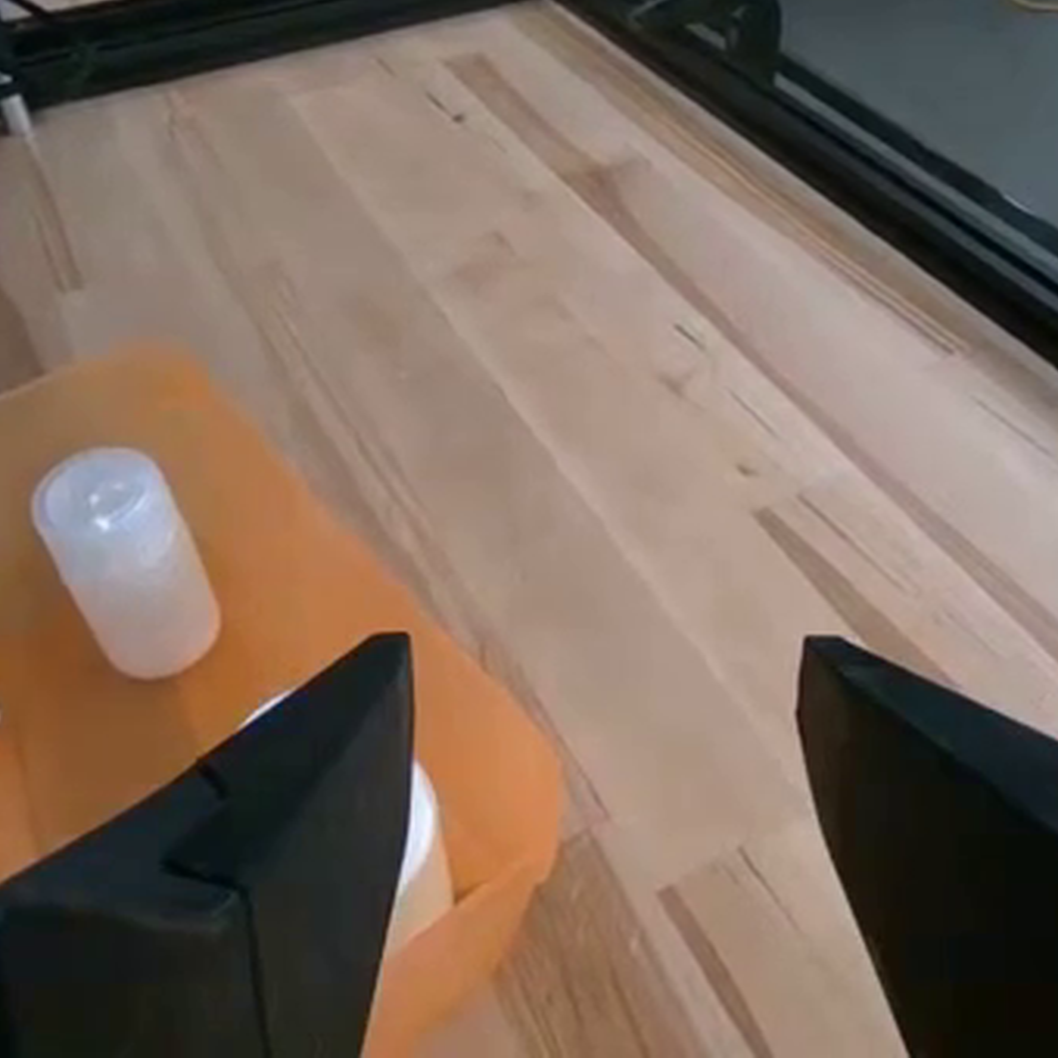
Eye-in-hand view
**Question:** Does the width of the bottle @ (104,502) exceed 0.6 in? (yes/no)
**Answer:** Yes

